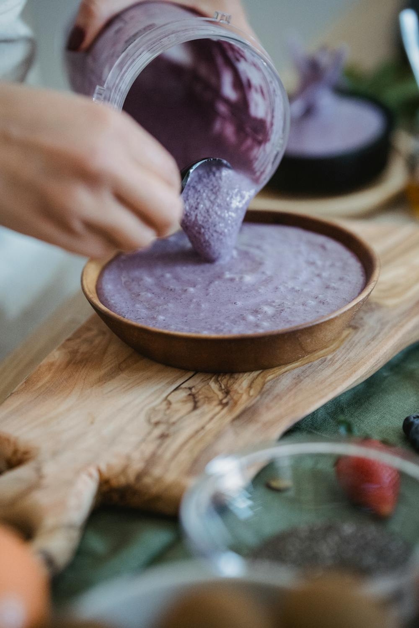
Operator: For my lab report, what is the width of the strawberry at (370, 480)?
(A) 0.2 inches (B) 1.0 inches (C) 2.1 inches (D) 0.5 inches
Robot: B
Operator: Which one is more in the foreground, the wooden bowl at (242, 344) or the strawberry at (370, 480)?
(A) the strawberry (B) the wooden bowl
Robot: A
Operator: Estimate, in the real 3D scene, the distance from the wooden bowl at (242, 344) to the black baking pan at (337, 164).
(A) 18.9 inches (B) 13.0 inches
Robot: B
